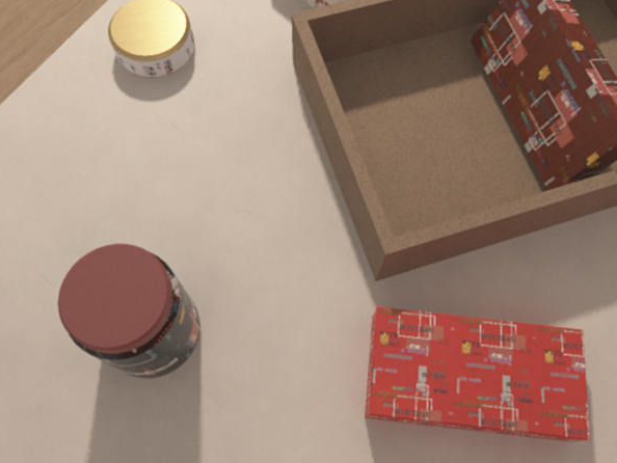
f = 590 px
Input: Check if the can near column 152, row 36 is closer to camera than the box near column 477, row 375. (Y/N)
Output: N.
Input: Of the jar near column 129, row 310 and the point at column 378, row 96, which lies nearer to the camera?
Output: The jar near column 129, row 310.
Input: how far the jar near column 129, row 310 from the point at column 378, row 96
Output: 35.0 cm.
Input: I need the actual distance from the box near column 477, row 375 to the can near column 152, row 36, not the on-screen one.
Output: 45.5 cm.
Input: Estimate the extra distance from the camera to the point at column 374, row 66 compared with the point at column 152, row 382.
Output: 12.2 cm.
